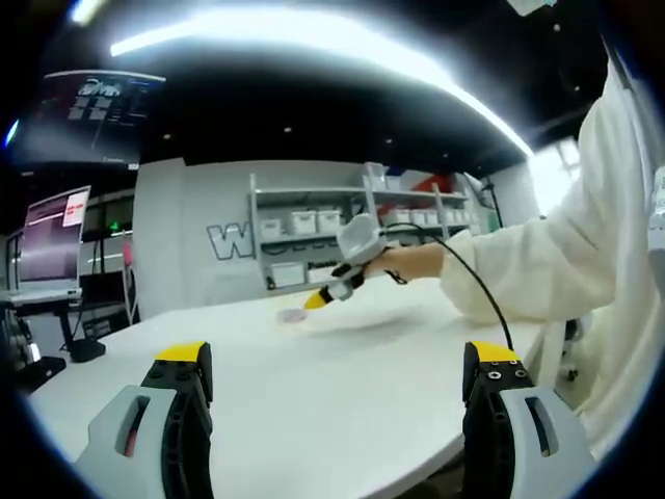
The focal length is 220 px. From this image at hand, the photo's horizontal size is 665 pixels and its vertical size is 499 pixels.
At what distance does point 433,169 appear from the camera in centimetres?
455.0

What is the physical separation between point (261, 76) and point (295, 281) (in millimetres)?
2360

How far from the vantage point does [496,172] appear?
14.100 feet

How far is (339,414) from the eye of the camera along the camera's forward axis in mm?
140

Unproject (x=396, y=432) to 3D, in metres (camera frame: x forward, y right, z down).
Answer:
(0.106, 0.041, 0.120)

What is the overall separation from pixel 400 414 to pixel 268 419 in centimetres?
10.4

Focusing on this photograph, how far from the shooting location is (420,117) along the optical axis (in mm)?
2760

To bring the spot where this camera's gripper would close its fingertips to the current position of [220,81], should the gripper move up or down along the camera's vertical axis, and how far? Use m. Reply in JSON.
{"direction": "up", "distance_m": 1.767}

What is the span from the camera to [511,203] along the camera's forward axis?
397.0 cm

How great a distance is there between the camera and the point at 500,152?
3.800 metres

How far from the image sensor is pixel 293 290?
8.086 ft

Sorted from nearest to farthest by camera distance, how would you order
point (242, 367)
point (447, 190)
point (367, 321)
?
point (242, 367), point (367, 321), point (447, 190)

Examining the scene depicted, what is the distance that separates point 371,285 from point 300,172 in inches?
109.73

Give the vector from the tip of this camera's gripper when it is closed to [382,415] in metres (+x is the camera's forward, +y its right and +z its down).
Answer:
(0.006, 0.038, 0.072)

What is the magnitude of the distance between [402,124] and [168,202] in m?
3.498

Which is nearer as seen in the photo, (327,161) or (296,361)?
(296,361)

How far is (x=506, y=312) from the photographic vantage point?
9.12 inches

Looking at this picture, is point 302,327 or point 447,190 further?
point 447,190

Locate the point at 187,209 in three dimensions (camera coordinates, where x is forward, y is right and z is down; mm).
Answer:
(2418, -1953, -559)

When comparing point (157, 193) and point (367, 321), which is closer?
point (367, 321)

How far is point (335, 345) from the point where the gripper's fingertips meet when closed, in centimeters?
21.1

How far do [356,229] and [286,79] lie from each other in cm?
233.4

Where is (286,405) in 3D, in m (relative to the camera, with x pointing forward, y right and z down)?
(0.158, -0.043, 0.136)

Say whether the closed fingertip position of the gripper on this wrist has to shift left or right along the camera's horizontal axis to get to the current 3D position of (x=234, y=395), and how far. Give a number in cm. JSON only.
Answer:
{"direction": "left", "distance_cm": 10.0}

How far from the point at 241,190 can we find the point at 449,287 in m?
3.087

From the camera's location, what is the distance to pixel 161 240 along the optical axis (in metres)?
2.079

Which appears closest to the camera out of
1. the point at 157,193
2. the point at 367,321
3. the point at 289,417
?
the point at 289,417
